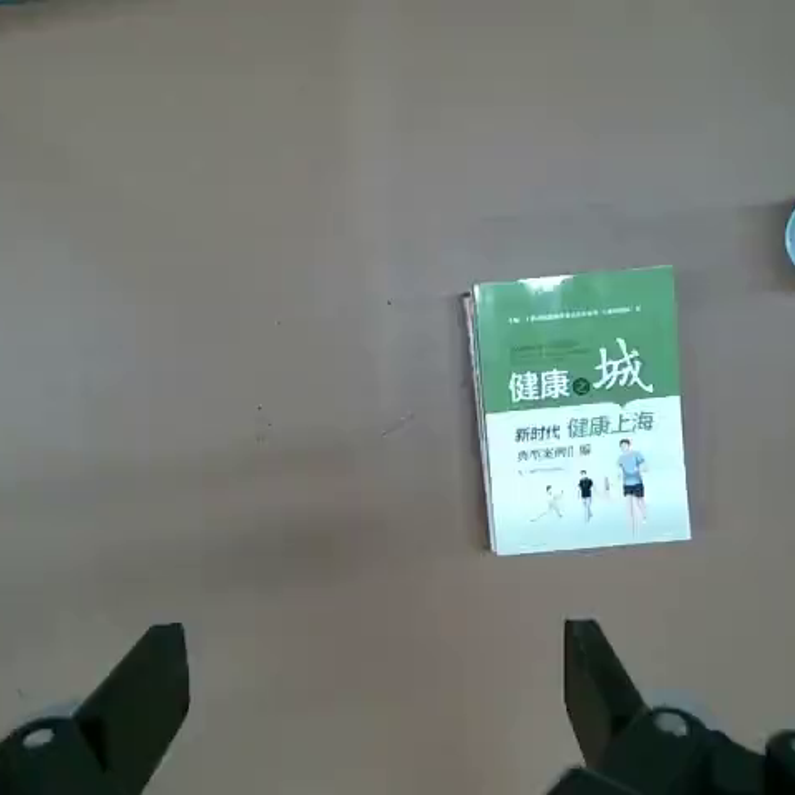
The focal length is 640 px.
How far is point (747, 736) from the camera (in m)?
0.618
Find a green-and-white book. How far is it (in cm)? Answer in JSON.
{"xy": [580, 409], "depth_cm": 55.8}
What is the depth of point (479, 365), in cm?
56.0
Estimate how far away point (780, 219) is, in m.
0.591
